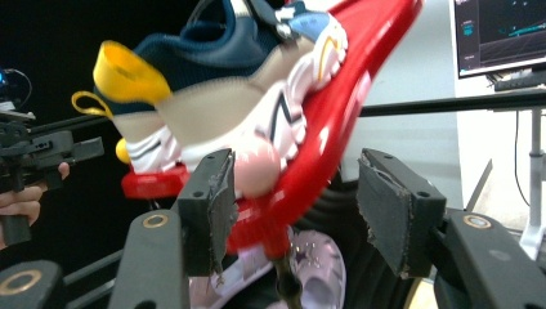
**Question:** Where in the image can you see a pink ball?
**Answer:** (x=256, y=170)

